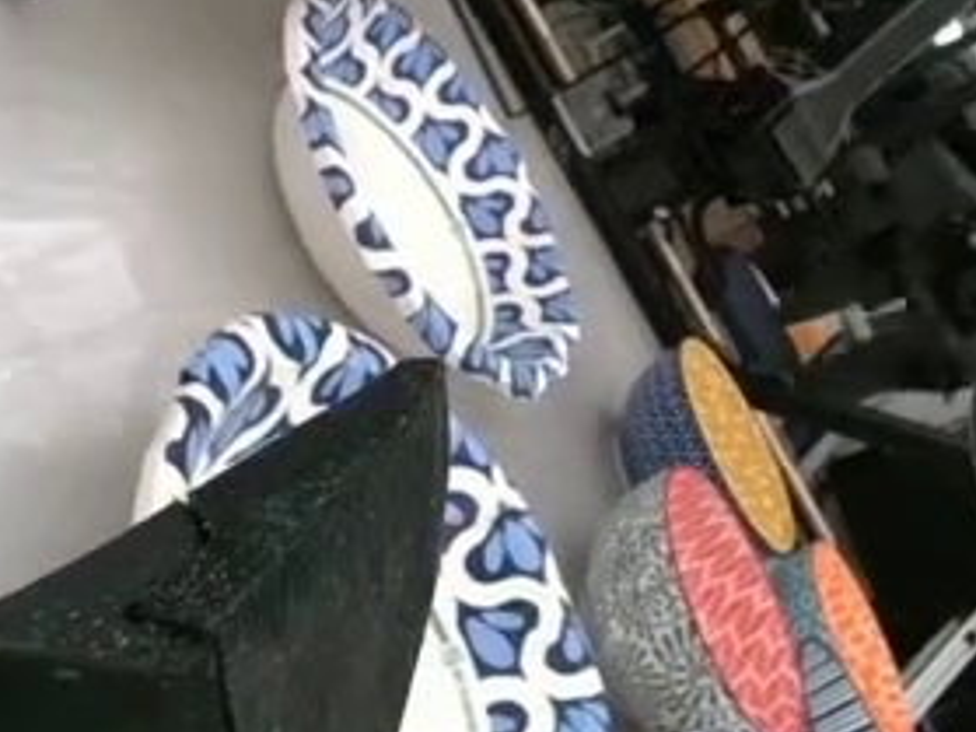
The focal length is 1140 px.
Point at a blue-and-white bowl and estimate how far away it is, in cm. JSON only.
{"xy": [414, 204], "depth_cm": 50.3}
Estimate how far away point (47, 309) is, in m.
0.28
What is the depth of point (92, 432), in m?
0.28
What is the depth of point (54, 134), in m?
0.32
